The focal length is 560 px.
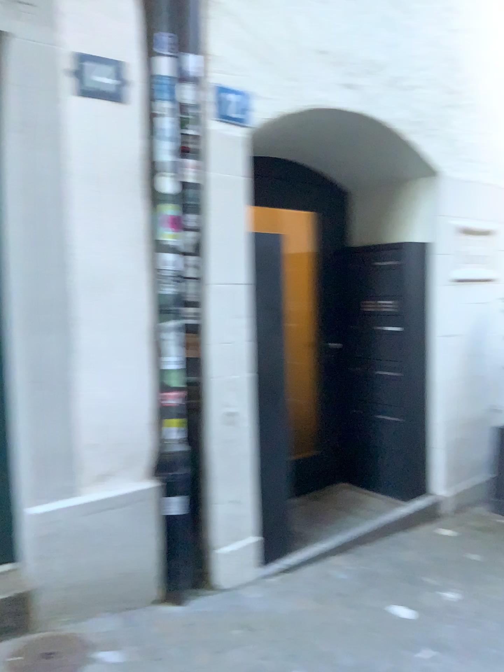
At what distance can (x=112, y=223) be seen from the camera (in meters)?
2.25

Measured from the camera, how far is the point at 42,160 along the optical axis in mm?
2129

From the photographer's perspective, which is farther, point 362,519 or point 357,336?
point 357,336

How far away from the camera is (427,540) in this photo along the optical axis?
3352 millimetres

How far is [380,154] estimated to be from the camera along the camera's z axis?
11.6ft

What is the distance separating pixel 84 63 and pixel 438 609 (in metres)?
2.77

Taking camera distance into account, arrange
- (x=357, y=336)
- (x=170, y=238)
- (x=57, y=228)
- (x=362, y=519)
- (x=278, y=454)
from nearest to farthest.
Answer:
1. (x=57, y=228)
2. (x=170, y=238)
3. (x=278, y=454)
4. (x=362, y=519)
5. (x=357, y=336)

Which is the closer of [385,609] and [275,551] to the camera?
[385,609]

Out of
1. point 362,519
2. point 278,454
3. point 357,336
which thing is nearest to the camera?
point 278,454

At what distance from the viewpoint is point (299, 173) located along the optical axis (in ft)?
11.8

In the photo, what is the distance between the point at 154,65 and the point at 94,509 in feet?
6.19

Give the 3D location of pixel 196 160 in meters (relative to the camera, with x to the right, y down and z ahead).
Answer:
(-0.25, -0.78, 2.59)

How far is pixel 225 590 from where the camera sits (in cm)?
259

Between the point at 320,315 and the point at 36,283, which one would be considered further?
the point at 320,315

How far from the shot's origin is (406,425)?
12.8 ft

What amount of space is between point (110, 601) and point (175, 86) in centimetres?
221

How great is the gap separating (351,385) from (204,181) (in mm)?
1873

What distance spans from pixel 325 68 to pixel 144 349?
67.3 inches

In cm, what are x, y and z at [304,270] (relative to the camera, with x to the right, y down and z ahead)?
(29, -31, 300)

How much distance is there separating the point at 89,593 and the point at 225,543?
75cm

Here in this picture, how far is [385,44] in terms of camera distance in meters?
3.04

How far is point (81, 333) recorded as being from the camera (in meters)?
2.21

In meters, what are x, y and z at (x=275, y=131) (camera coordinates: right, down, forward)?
(0.14, -1.13, 3.20)
